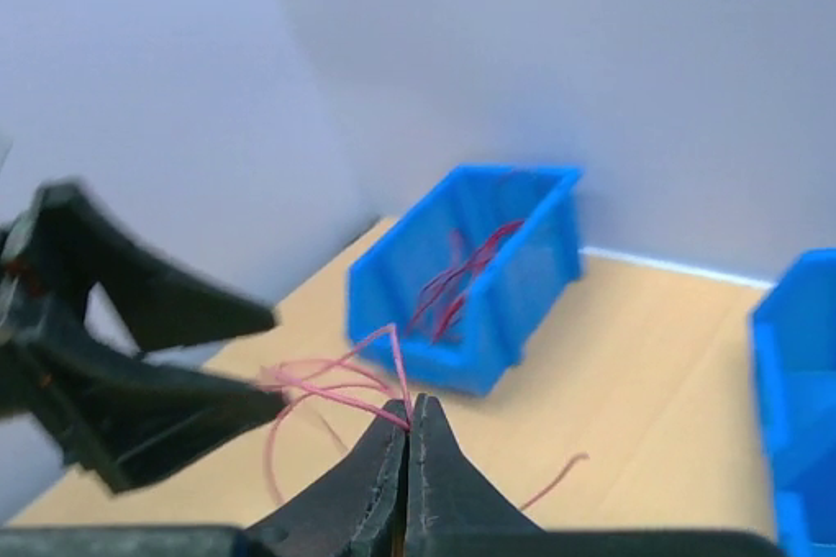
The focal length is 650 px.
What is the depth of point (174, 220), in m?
0.766
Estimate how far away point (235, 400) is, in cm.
29.1
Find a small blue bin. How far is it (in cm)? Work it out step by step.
Position in the image: (474, 202)
Endpoints: (405, 214), (547, 313)
Apparent size = sqrt((547 - 405)**2 + (313 - 214)**2) = 173 px
Actual size ~ 17.5 cm
Distance from the camera = focal length * actual size / apparent size = 650 * 17.5 / 173 = 65.8 cm
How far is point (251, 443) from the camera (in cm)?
63.7
